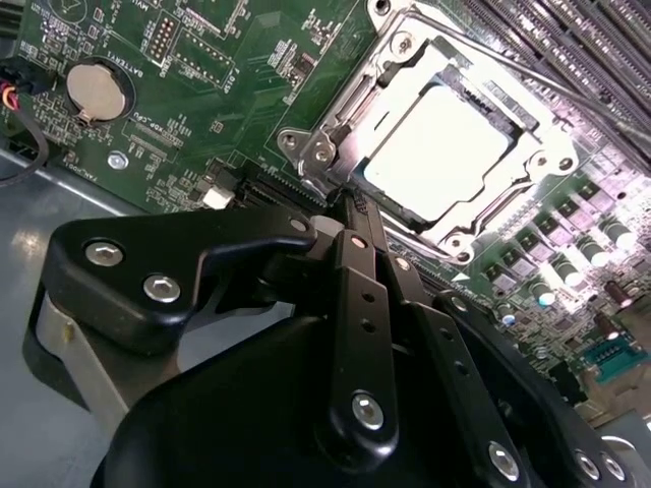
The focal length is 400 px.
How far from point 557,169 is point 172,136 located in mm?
154

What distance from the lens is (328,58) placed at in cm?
14.0

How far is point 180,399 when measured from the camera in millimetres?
61

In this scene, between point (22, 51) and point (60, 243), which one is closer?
point (60, 243)

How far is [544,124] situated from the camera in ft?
0.491

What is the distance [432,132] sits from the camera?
14.6 centimetres

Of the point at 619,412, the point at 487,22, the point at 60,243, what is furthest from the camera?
the point at 619,412

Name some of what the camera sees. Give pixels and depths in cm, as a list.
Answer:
- cpu (437, 153): 15.0 cm

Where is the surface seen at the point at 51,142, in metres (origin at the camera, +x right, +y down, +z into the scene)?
(-0.108, -0.039, 0.158)

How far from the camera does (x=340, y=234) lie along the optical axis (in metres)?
0.123

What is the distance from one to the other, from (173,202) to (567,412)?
0.513ft

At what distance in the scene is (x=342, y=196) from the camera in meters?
0.154

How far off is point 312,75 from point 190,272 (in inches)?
3.69

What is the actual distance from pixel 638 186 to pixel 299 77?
14.6cm

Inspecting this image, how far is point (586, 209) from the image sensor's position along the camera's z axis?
167 mm

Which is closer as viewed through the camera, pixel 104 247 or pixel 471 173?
pixel 104 247

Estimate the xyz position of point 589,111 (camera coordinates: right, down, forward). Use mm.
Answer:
(97, -47, 146)

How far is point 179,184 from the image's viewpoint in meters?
0.168
